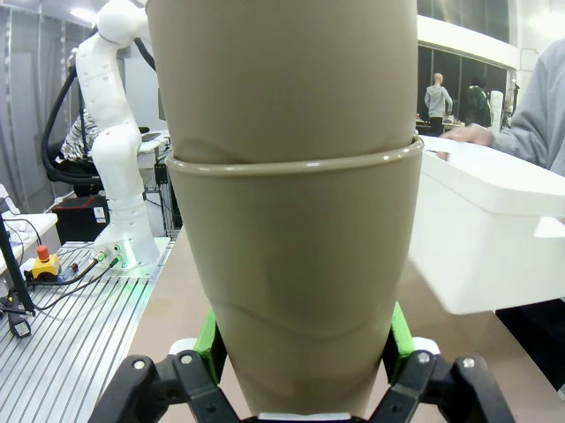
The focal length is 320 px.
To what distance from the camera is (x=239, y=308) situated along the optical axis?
8.3 centimetres

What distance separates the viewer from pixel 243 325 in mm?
87

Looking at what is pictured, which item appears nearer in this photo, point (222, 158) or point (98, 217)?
point (222, 158)

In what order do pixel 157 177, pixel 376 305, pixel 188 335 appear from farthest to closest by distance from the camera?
1. pixel 157 177
2. pixel 188 335
3. pixel 376 305

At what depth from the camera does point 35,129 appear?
3.048m

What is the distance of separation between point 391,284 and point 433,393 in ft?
0.140

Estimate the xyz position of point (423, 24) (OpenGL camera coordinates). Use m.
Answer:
(2.725, 3.871, -4.888)

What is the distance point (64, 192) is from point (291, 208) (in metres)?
4.696

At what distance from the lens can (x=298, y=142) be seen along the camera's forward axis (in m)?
0.059

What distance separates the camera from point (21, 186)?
2.876 metres

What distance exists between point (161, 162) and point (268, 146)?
250.1 cm

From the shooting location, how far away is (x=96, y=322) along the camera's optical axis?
63.7cm

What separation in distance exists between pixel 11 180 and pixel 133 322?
3479mm

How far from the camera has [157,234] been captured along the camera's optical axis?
2602 mm

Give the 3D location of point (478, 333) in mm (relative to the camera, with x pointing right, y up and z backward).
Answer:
(319, -178, -428)

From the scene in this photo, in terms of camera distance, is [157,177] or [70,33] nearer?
[157,177]

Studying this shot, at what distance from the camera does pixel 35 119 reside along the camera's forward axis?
118.76 inches

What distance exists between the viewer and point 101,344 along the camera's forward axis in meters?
0.575

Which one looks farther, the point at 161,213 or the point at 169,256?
the point at 161,213

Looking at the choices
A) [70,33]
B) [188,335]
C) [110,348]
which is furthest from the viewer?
[70,33]

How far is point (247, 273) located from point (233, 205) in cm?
1.8

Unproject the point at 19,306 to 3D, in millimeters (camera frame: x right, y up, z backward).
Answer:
(-673, -211, -600)

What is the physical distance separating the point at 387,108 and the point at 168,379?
0.309 ft
